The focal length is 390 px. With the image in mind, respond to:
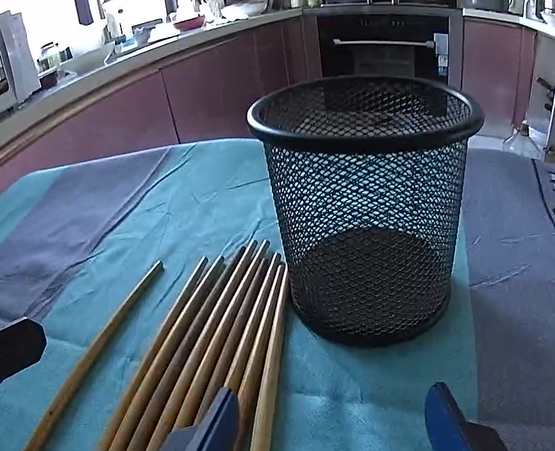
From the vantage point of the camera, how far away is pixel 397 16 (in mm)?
1863

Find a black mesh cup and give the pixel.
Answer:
[365,217]

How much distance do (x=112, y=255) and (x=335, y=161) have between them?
0.20 m

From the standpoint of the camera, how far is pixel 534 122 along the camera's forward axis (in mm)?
1509

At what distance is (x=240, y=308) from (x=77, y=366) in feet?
0.31

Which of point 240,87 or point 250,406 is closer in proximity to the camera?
point 250,406

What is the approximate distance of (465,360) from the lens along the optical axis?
143 mm

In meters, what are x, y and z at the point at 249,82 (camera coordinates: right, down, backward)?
(-0.135, -0.622, -1.587)

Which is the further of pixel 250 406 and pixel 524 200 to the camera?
pixel 524 200

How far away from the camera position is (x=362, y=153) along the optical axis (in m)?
0.11

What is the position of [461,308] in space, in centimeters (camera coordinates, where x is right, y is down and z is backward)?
(8.9, 3.8, -16.8)

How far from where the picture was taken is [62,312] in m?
0.22

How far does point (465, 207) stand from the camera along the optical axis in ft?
0.76

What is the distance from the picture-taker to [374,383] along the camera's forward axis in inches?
5.64

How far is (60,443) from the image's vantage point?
5.49 inches

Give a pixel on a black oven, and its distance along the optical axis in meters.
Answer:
(384, 42), 1.960 meters

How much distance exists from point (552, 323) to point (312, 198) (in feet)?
0.43

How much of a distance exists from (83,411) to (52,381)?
3.5 centimetres

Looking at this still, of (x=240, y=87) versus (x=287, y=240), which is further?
(x=240, y=87)
